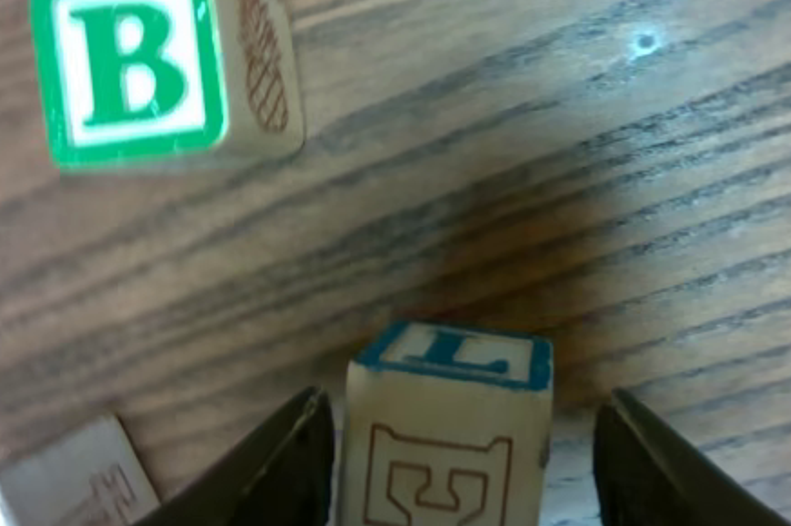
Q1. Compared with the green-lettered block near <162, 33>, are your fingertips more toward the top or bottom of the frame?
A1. The fingertips are nearer the bottom of the frame than the green-lettered block near <162, 33>.

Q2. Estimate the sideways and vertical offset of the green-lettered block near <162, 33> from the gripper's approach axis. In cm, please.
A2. It's 4.4 centimeters to the left and 5.8 centimeters up in the gripper's frame.

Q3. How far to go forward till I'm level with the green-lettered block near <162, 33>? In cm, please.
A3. The green-lettered block near <162, 33>: 1.8 centimeters.

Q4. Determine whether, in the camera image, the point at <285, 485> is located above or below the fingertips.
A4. The point at <285, 485> appears below the fingertips in the camera image.

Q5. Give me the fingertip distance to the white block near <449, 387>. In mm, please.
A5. Roughly 14 millimeters.

